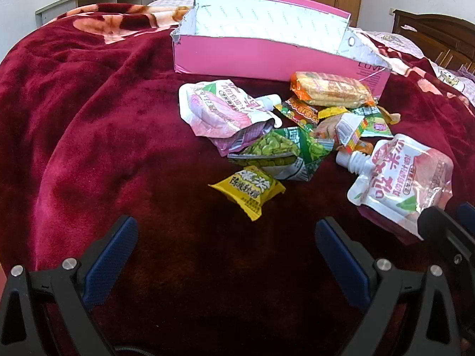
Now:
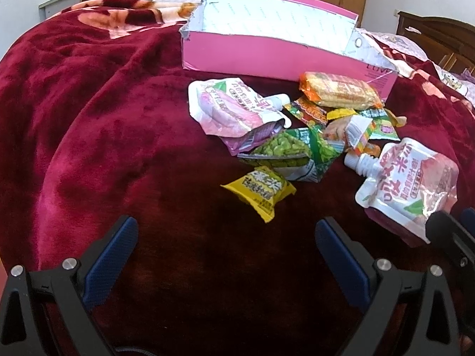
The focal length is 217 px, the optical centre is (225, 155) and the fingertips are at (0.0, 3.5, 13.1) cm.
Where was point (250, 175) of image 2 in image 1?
[237, 174]
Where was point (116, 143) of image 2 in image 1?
[109, 146]
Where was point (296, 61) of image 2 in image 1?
[288, 61]
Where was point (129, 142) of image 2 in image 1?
[122, 145]
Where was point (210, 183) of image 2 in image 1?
[200, 184]
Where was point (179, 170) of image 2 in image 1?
[170, 171]
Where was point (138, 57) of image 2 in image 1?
[131, 62]
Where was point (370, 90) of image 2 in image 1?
[362, 87]
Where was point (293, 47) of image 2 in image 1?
[285, 48]
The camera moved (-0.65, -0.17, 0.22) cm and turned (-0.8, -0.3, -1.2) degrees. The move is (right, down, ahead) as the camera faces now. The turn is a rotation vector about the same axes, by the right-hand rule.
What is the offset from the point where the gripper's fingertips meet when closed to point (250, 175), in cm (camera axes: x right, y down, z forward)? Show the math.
Same point in image 1: (237, 174)
Lens distortion: small
Corrected for the turn = (237, 174) rotated by (0.8, 0.3, 1.2) degrees = (238, 171)
Disparity in x = 238 − 250 = -12 px
Pixels from centre = 238 − 225 = 13 px
Depth = (focal length × move right − pixels from centre × move ahead) ÷ disparity = (217 × (-0.65) − 13 × 0.22) ÷ (-12) = (-141.05 − 2.86) ÷ (-12) = -143.91 ÷ (-12) = 12.0 cm
Right of the camera = (x − centre x) × depth ÷ focal length = (250 − 225) × 12.0 ÷ 217 = 1.4 cm
Down from the camera = (y − centre y) × depth ÷ focal length = (175 − 155) × 12.0 ÷ 217 = 1.1 cm
Offset = (right, down, depth) − fingertips = (1.4, 1.1, 12.0) − (0.0, 3.5, 13.1) = (1.4, -2.4, -1.1) cm
Between the fingers? no
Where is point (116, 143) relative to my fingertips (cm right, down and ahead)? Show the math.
Same point in image 1: (109, 146)
Lens distortion: too large to triangulate
Estimated depth ≈ 15.3 cm
Right of the camera ≈ -8.4 cm
Down from the camera ≈ -1.0 cm
Offset = (right, down, depth) − fingertips = (-8.4, -1.0, 15.3) − (0.0, 3.5, 13.1) = (-8.4, -4.5, 2.2) cm
Between the fingers? no
